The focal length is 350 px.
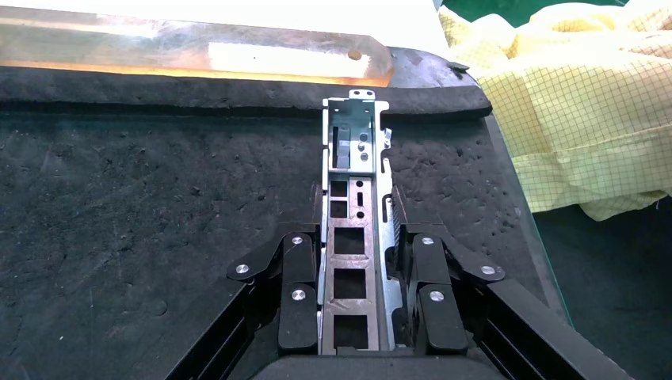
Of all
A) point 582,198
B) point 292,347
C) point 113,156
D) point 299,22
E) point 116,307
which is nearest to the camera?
point 292,347

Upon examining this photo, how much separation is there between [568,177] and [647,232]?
12.2 cm

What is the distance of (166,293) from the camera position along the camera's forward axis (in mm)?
145

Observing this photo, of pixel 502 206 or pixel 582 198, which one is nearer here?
pixel 502 206

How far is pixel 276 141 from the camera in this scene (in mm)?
189

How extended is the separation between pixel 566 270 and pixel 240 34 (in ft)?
1.04

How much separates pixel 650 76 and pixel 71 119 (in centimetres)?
38.9

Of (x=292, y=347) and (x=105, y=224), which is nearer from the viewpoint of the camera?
(x=292, y=347)

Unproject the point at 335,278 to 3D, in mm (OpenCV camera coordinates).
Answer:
(-1, 33, 136)

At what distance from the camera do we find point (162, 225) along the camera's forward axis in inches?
6.20

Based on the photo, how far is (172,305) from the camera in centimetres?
14.4

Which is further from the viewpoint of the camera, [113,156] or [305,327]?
[113,156]

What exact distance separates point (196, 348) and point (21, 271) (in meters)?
0.12

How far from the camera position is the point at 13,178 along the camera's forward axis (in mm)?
153

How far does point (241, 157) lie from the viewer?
18.0 centimetres

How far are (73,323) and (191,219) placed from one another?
59 millimetres

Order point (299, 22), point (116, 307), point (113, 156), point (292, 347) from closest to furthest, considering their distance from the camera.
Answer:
point (292, 347) < point (116, 307) < point (113, 156) < point (299, 22)

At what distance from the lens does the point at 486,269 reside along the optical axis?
9.6 cm

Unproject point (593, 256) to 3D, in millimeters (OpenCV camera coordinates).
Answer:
(231, 56, 309)

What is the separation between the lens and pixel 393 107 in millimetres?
207

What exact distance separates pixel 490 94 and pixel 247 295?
286mm

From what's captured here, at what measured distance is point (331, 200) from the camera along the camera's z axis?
0.15 metres

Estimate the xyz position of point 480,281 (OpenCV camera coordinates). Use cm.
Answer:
(3.8, 2.3, 9.2)
